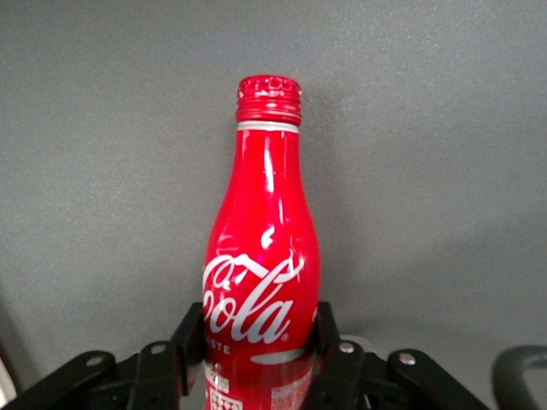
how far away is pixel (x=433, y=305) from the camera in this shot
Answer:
~16.8 cm
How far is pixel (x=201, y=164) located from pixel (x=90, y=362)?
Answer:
~9.9 cm
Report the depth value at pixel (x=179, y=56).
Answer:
~16.5 cm
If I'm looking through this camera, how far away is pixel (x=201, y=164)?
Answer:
~16.8 cm
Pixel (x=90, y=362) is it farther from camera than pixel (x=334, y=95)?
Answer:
nope
